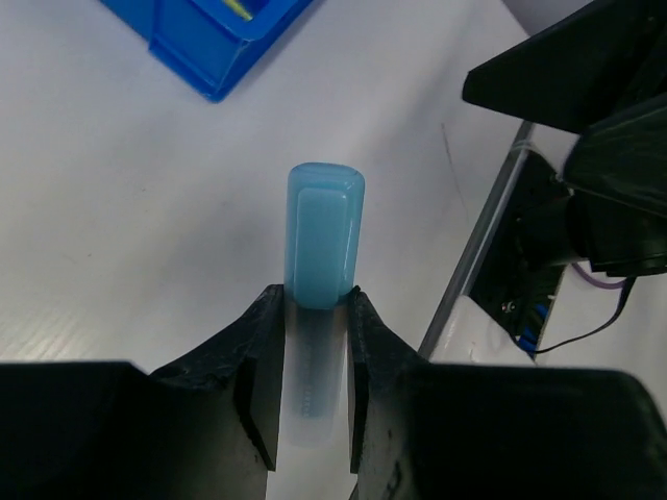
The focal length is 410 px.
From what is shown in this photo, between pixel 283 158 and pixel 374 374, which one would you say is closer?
pixel 374 374

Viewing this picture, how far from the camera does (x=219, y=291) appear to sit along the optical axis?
0.889 ft

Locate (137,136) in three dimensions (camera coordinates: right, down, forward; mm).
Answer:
(-126, -75, 261)

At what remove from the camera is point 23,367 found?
0.034m

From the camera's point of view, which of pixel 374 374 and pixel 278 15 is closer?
pixel 374 374

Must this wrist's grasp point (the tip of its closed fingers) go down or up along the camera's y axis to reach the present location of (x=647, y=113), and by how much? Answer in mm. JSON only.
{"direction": "up", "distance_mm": 48}

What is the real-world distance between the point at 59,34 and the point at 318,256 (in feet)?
0.801

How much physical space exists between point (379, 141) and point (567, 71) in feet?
0.660

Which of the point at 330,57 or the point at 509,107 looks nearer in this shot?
the point at 509,107

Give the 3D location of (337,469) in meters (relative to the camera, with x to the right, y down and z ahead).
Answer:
(0.003, 0.154, 0.291)

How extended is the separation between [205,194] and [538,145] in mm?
377

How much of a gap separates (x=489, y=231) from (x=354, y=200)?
1.006 ft

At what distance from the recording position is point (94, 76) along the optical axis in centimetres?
25.4

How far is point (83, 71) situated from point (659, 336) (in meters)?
0.685

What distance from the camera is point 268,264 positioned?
0.290 metres

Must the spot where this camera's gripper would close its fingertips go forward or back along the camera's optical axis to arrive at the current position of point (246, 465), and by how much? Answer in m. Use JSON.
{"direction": "back", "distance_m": 0.071}

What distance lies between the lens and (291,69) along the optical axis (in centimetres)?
32.4

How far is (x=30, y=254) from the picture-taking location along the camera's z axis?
22.4cm

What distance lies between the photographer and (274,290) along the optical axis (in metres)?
0.140

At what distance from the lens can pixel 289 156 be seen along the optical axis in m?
0.311

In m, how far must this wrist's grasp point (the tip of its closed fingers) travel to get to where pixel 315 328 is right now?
0.012

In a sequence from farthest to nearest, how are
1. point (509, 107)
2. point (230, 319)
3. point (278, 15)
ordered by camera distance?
point (230, 319), point (278, 15), point (509, 107)

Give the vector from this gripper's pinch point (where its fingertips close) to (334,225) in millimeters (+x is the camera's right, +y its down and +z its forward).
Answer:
(6, -25, -27)

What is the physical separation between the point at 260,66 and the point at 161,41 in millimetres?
77

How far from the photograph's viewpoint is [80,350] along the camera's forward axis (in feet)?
0.749

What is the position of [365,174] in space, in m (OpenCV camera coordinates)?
(0.027, -0.066, 0.343)

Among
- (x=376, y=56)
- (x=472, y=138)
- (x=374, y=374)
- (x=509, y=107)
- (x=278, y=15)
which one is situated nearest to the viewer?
(x=374, y=374)
